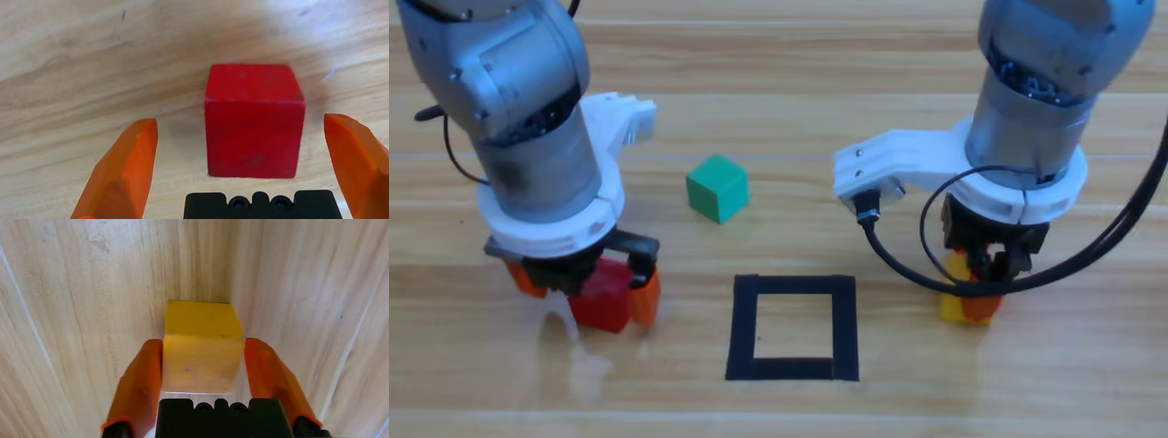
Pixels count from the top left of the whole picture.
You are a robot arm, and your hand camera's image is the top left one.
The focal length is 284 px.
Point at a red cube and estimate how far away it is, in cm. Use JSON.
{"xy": [254, 120], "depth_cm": 11.1}
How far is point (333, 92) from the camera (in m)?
0.15
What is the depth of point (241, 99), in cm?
10.7
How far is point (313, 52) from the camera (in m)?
0.14
